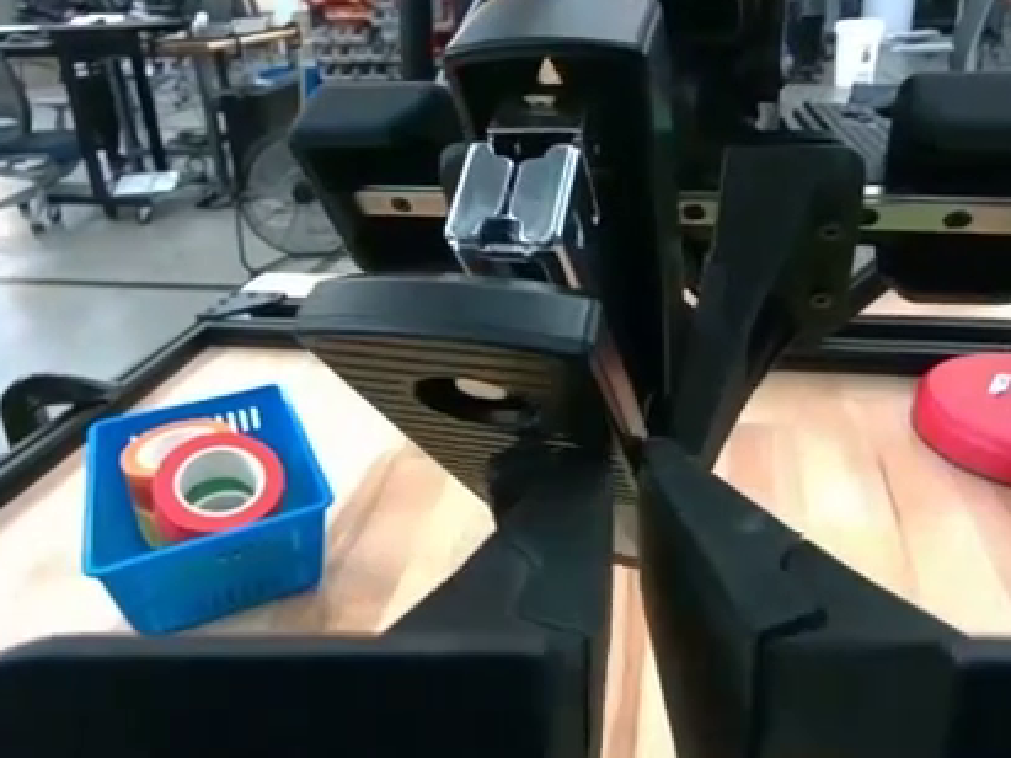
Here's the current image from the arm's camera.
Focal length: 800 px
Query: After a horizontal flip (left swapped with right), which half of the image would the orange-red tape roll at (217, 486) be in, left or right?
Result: Right.
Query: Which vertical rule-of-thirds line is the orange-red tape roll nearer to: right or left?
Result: Left.
